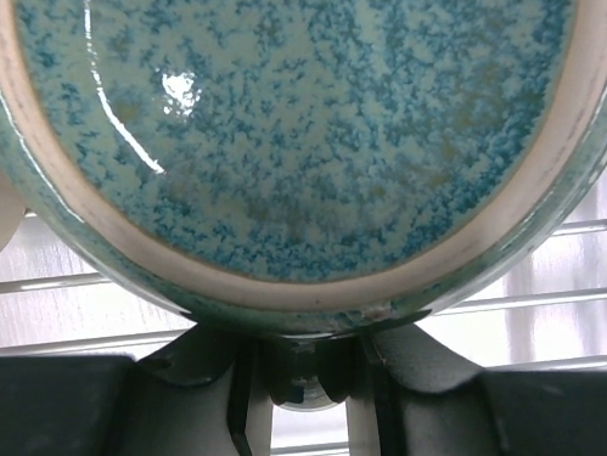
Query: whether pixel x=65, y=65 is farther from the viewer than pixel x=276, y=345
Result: no
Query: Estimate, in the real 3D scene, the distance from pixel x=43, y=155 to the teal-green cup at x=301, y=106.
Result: 4.2 cm
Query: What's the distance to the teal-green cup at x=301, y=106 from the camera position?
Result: 7.2 cm
